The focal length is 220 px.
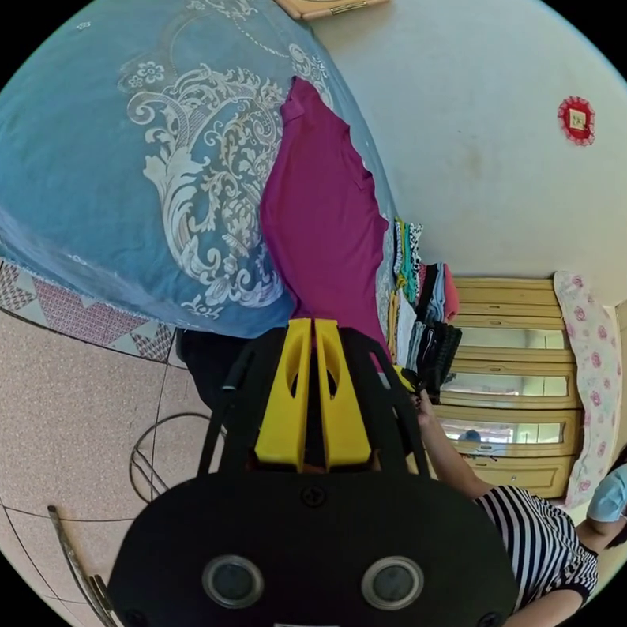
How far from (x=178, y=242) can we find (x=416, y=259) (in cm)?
106.3

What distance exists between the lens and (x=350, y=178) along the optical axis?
1.909 ft

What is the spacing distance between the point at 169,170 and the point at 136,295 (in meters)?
0.146

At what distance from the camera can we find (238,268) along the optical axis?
246 millimetres

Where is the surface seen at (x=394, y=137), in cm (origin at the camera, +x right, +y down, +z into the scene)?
(36.7, -81.7, 79.5)

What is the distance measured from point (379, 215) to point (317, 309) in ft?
1.934

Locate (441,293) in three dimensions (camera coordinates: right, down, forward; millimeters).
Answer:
(854, -145, 1330)

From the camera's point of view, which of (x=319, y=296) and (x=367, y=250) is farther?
(x=367, y=250)

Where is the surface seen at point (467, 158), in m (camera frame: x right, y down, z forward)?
(0.738, -0.767, 0.766)

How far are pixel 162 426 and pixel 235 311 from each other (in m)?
0.640

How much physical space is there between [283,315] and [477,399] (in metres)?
1.832

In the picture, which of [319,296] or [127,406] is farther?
[127,406]

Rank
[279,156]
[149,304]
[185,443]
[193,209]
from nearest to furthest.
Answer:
1. [193,209]
2. [149,304]
3. [279,156]
4. [185,443]

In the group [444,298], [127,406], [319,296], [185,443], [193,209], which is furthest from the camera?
[444,298]

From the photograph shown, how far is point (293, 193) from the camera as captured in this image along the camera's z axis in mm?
345

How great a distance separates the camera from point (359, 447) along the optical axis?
0.061 meters

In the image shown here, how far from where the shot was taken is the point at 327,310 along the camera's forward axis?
1.466 ft

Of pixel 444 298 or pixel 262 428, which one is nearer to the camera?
pixel 262 428

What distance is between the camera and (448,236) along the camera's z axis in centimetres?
134.4

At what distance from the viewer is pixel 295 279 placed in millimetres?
328

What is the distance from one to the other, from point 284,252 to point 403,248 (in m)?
0.955

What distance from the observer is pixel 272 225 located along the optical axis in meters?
0.288

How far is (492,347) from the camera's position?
1432mm
